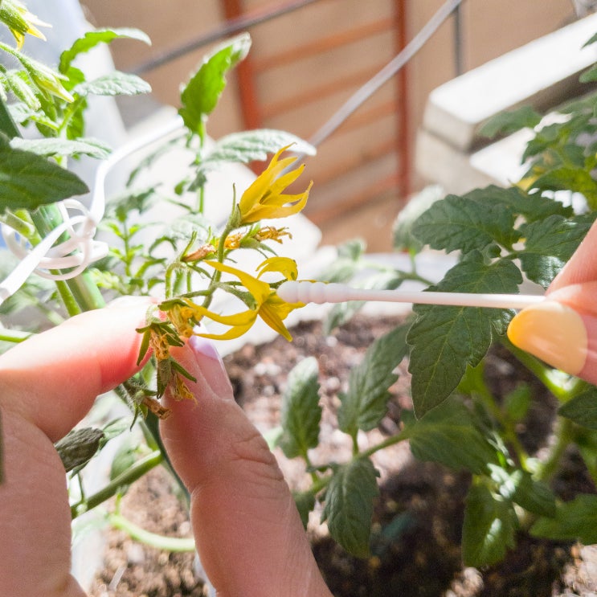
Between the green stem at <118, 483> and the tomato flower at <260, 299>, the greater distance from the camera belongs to the green stem.
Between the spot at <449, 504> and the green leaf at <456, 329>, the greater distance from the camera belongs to the spot at <449, 504>.
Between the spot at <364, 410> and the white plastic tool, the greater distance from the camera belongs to the spot at <364, 410>.
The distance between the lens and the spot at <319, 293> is 17.9 centimeters.
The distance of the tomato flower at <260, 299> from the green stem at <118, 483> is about 8.1 centimeters.
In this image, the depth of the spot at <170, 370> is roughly 19.5 centimeters.
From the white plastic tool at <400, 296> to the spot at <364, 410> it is 7.8 centimeters.
